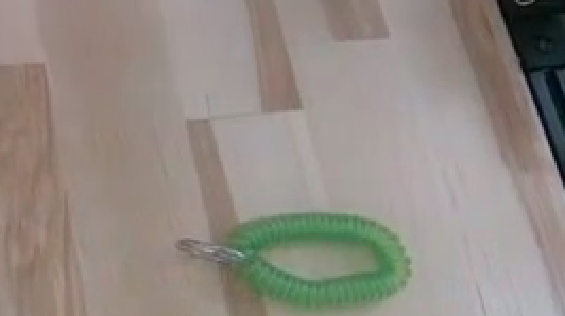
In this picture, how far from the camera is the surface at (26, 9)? Roughly 0.232 m
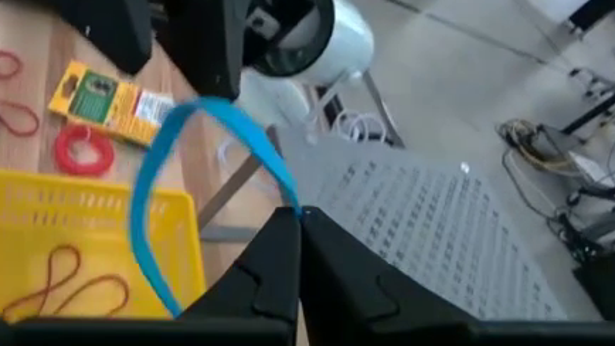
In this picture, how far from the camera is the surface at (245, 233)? Roughly 0.449 m
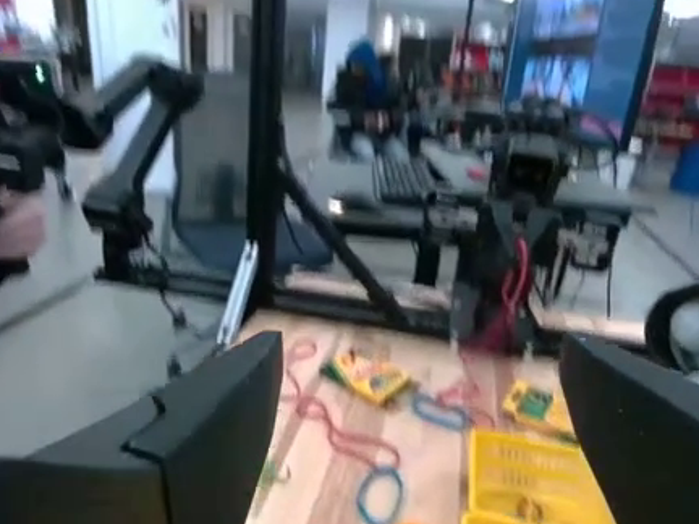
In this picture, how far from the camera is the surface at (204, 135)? Roughly 2.086 m
